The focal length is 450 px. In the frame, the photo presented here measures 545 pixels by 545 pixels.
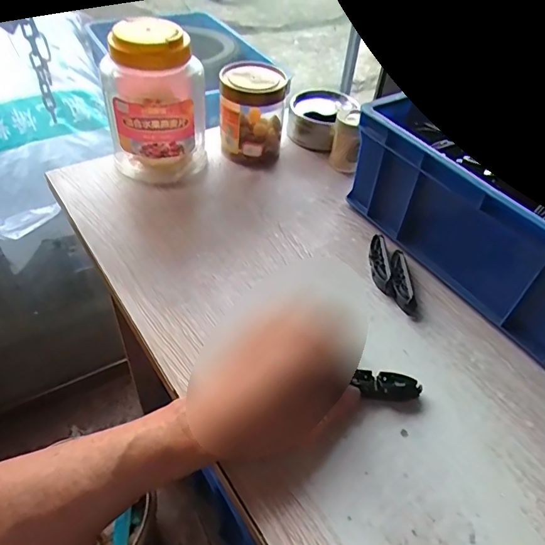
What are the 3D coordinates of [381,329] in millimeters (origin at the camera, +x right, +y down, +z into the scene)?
(107, 56, 441)

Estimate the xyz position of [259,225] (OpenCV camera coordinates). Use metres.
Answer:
(-0.016, -0.056, 0.534)

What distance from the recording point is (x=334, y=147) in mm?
616

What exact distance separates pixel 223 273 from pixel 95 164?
0.249 m

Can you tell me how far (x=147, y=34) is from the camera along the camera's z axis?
490 mm

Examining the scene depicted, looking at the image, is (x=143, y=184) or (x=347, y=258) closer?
(x=347, y=258)

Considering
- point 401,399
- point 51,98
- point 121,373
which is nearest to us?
point 401,399

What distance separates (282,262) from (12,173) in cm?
80.1

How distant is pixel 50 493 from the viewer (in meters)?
0.287

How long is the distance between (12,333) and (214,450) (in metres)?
0.933

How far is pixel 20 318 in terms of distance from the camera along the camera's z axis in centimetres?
102.4

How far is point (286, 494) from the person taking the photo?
0.327m

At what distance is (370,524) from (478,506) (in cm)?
8.4

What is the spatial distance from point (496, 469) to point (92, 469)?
30.1cm

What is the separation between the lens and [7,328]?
1.026m

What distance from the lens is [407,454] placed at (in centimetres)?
35.7

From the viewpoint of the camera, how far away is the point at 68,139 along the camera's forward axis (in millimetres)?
994

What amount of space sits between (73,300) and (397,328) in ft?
3.013

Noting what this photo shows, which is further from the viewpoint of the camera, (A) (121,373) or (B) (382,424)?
(A) (121,373)

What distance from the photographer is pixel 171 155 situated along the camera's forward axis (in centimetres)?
55.0

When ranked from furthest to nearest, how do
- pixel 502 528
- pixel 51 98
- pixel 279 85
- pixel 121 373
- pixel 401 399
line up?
pixel 121 373 > pixel 51 98 > pixel 279 85 > pixel 401 399 > pixel 502 528

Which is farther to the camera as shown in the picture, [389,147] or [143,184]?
[143,184]

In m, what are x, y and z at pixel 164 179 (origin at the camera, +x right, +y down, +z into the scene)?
(-0.142, -0.122, 0.587)
